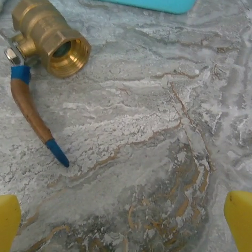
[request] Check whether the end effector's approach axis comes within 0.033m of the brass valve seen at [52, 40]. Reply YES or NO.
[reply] NO
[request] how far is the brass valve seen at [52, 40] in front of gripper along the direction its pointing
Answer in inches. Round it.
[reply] 3in forward.
